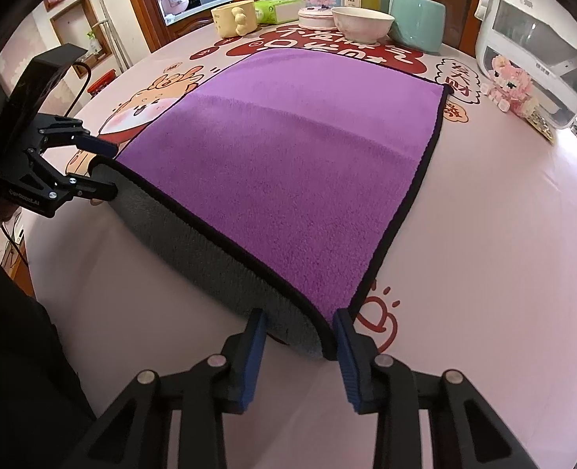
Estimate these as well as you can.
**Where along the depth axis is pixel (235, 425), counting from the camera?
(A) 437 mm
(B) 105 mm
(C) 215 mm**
B

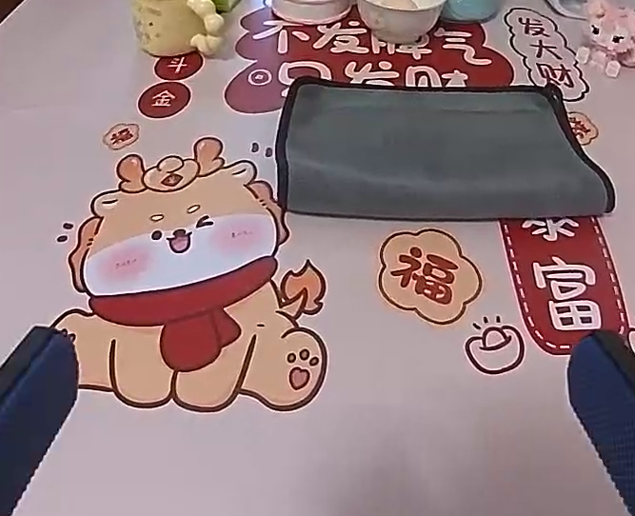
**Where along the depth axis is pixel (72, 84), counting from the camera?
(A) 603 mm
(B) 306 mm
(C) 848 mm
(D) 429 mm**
A

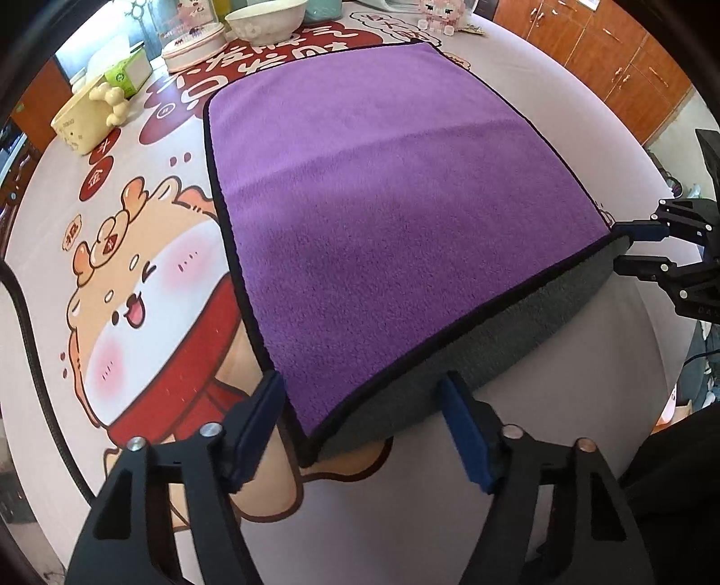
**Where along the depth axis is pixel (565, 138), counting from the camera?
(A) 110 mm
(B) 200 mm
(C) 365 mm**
B

